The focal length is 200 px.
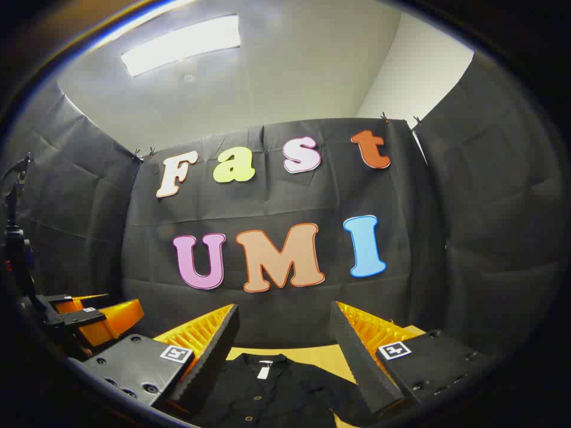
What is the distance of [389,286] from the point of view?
2.390ft

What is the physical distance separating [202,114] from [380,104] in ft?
6.824

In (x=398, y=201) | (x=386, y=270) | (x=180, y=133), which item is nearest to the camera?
(x=386, y=270)

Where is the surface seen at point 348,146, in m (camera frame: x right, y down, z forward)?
(0.356, -0.443, 1.025)

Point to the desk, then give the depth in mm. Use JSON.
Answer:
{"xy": [318, 356], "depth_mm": 572}

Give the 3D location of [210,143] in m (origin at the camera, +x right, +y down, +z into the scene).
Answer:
(-0.478, -0.532, 1.140)

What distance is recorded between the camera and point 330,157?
999mm

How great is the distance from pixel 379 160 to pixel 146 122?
266.6 cm

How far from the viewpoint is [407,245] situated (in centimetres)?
79.1

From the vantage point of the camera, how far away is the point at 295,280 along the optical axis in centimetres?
77.3

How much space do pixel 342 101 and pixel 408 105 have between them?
1.089 metres

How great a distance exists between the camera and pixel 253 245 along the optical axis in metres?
0.838

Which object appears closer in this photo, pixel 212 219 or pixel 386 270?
pixel 386 270

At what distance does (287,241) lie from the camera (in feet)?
2.729

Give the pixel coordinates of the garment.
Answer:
(270, 392)

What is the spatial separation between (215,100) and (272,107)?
0.711 meters

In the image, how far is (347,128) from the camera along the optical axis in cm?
108.4

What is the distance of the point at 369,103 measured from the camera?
6.309ft

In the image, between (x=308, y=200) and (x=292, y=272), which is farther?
(x=308, y=200)
